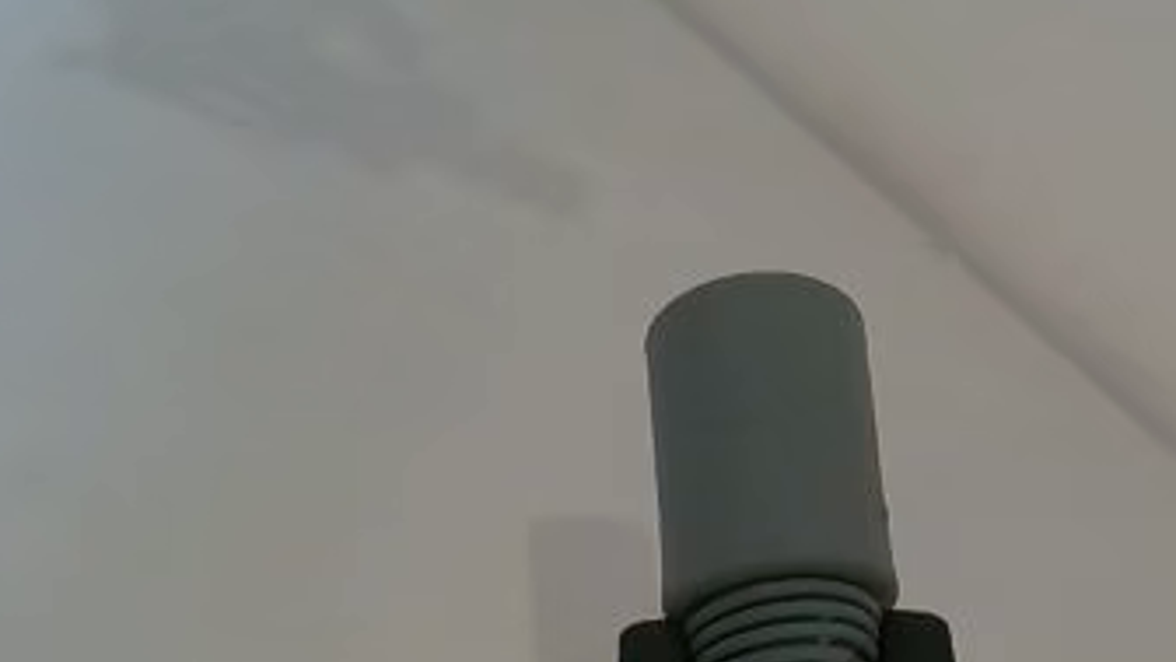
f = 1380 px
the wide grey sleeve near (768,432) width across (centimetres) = 2.9
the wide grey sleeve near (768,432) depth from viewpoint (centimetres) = 17.2
